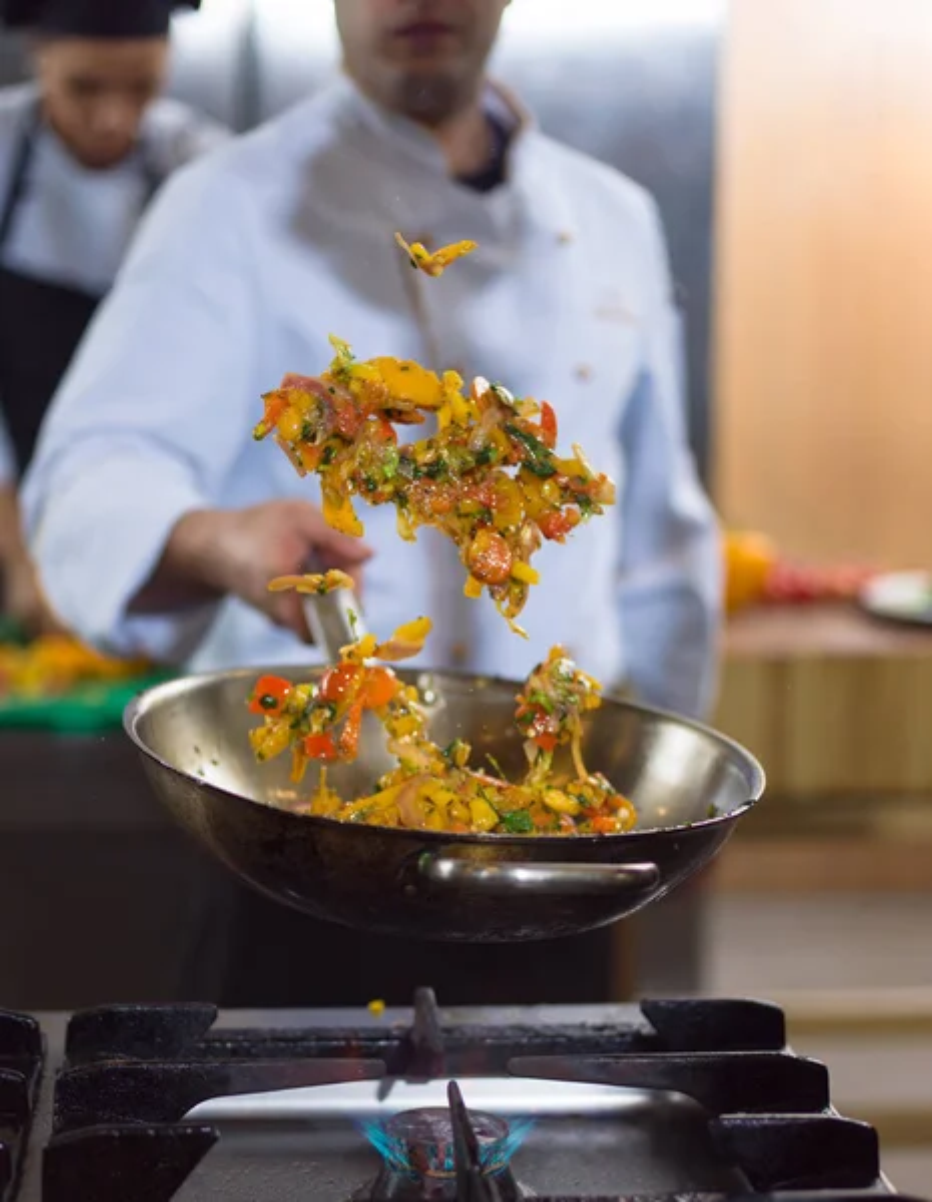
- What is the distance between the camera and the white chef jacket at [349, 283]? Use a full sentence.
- Along the camera's viewing axis, the white chef jacket at [349, 283] is 198 cm out.
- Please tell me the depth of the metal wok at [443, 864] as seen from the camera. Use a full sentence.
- The camera's distance to the metal wok at [443, 864] comes out to 125 cm.
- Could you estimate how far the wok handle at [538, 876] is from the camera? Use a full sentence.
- Seen from the camera, the wok handle at [538, 876] lies at a depth of 124 cm.
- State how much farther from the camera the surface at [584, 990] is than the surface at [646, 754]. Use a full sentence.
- Behind the surface at [646, 754], at a greater camera distance, sits the surface at [584, 990], by 57 cm.
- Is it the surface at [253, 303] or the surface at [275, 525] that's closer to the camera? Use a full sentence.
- Of the two, the surface at [253, 303] and the surface at [275, 525], the one nearest the camera is the surface at [275, 525].
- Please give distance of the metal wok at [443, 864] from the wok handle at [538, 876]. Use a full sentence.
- The distance separating the metal wok at [443, 864] and the wok handle at [538, 876] is roughly 5 cm.
